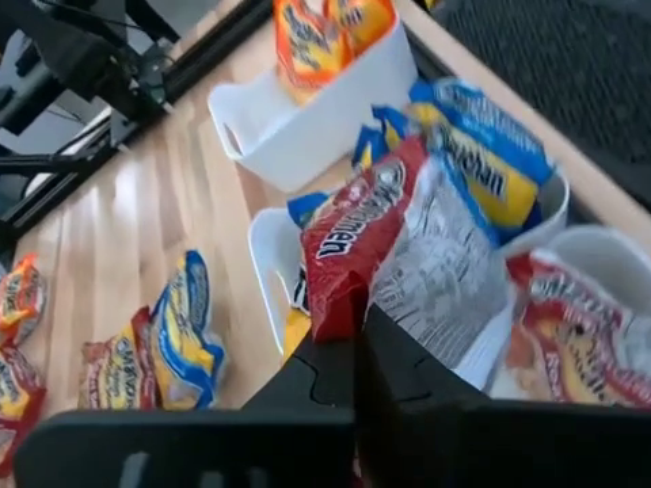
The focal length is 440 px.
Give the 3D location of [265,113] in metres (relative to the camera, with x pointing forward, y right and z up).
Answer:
(0.516, -0.072, 0.156)

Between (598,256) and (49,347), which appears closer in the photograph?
(598,256)

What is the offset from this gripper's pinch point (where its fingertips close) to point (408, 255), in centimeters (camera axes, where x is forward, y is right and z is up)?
(1.3, 1.9, 1.6)

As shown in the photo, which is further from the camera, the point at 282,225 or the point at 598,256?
the point at 282,225

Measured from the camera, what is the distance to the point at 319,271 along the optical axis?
0.099 m

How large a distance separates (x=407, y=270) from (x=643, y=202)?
0.568 m

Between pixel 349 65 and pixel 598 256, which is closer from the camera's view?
pixel 598 256

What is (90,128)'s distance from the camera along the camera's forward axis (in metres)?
0.821

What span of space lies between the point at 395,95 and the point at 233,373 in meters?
0.302

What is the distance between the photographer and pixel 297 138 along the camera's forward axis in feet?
1.338

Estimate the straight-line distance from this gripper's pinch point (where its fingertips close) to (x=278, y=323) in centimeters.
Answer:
20.7

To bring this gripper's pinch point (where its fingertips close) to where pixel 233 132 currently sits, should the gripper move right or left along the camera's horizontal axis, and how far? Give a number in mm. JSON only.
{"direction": "left", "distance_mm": 107}

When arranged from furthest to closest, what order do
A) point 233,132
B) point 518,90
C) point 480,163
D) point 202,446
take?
point 518,90 > point 233,132 > point 480,163 > point 202,446

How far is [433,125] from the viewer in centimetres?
28.4

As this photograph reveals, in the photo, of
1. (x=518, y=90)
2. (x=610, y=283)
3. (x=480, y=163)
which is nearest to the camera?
(x=610, y=283)

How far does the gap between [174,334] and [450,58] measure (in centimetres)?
36.6

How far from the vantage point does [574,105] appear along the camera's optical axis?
65.3 cm

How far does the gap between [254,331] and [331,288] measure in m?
0.337

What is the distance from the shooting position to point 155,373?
0.412 m

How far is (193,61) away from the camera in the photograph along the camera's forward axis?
0.709 metres

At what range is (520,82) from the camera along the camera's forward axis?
720 mm

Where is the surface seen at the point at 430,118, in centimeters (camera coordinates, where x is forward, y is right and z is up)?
(28.6, 6.7, 8.1)

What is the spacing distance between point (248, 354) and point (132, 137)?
1.592 ft

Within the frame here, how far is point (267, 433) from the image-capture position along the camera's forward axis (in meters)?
0.033

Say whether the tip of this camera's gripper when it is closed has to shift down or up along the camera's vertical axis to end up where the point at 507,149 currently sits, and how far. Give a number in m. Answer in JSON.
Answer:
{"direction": "up", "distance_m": 0.072}

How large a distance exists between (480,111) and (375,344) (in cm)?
23.7

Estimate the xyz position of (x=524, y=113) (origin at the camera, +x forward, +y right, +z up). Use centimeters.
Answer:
(36.4, 16.1, 10.7)
